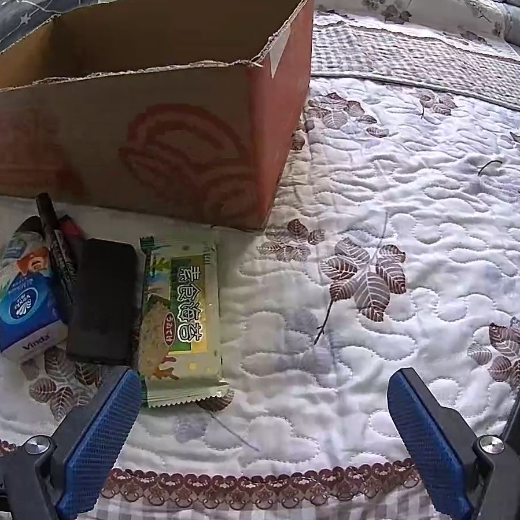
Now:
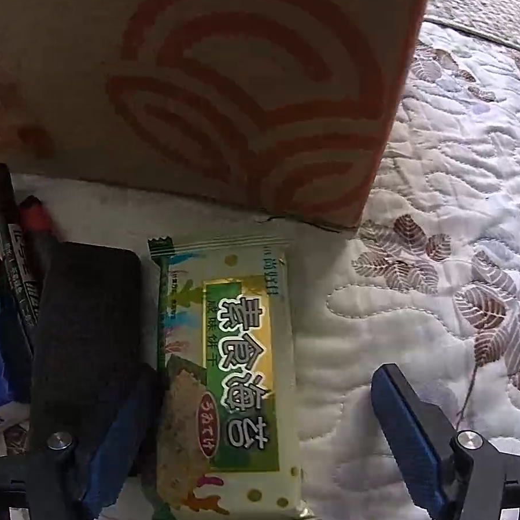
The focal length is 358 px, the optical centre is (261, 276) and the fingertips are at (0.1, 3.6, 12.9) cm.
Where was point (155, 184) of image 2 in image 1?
[147, 208]
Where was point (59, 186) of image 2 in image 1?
[83, 209]
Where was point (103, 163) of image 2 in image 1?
[113, 195]
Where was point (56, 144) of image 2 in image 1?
[84, 183]
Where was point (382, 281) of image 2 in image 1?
[274, 256]
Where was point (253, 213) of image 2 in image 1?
[202, 223]
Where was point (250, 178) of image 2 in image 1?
[198, 203]
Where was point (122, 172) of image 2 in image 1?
[126, 201]
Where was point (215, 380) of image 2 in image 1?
[174, 306]
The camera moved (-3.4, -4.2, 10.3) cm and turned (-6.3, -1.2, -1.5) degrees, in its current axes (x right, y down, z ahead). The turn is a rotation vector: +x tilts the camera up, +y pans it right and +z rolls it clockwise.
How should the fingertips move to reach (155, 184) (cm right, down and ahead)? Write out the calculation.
Match in image 1: (147, 208)
Lens distortion: too large to triangulate
Depth by eye: about 15.6 cm
Right of the camera: about -4.9 cm
Down from the camera: about -4.3 cm
From the fingertips = (right, down, depth) - fingertips = (-4.9, -4.3, 15.6) - (0.1, 3.6, 12.9) = (-5.0, -7.9, 2.7) cm
Would closing now pinch that exact spot? no
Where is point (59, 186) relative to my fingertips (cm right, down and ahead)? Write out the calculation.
Match in image 1: (83, 209)
Lens distortion: noticeable, but triangulation still works here
Without the rotation = (83, 209) rotated by (6.3, 1.2, 1.5) degrees = (90, 163)
Disparity in x = 90 - 59 = 31 px
Pixels from centre = 90 - 261 = -171 px
Depth = (focal length * move right - pixels from centre * move ahead) / disparity = (358 * (-3.4) - (-171) * 10.3) / 31 = (-1217.2 - (-1761.3)) / 31 = 544.1 / 31 = 17.6 cm
Right of the camera: about -11.5 cm
Down from the camera: about -5.2 cm
From the fingertips = (right, down, depth) - fingertips = (-11.5, -5.2, 17.6) - (0.1, 3.6, 12.9) = (-11.6, -8.8, 4.7) cm
Would closing now pinch that exact spot? no
